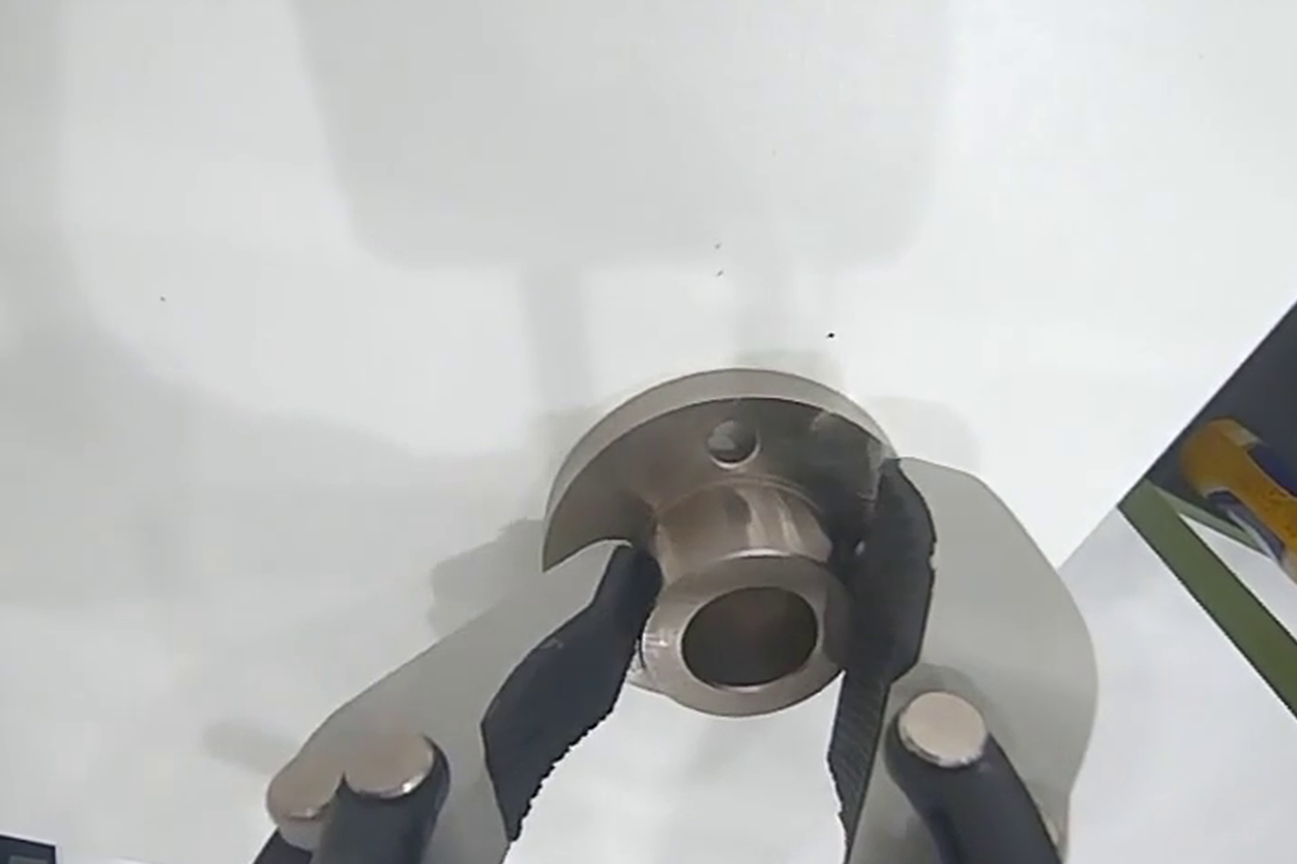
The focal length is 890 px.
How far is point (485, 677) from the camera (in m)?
0.098
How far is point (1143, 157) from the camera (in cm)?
10.6
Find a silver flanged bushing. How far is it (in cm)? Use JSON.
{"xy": [728, 470], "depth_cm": 11.9}
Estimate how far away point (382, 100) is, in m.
0.094
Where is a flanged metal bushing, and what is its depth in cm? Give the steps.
Pixel: (743, 636)
Edge pixels: (670, 695), (740, 371)
Apparent span = √((740 - 670)² + (695 - 371)²) = 331 px
True span ≈ 4.4 cm
Distance from the camera = focal length · true span / apparent span = 890 · 4.4 / 331 = 11.8 cm
